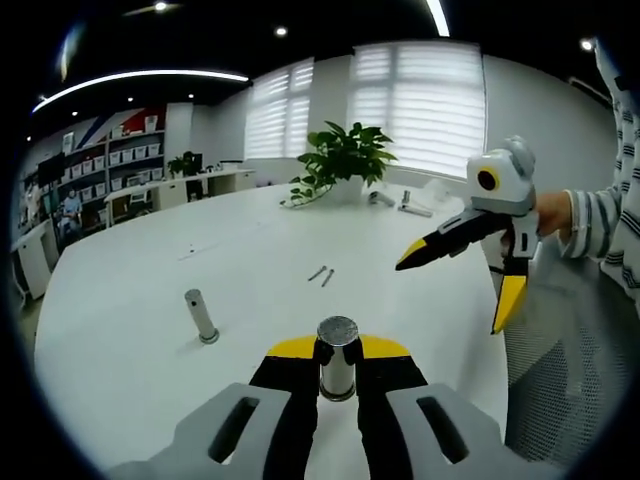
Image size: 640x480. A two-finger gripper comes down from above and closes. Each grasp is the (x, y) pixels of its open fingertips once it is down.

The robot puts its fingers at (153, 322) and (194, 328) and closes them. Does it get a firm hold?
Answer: No

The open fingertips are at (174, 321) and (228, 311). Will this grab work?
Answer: Yes

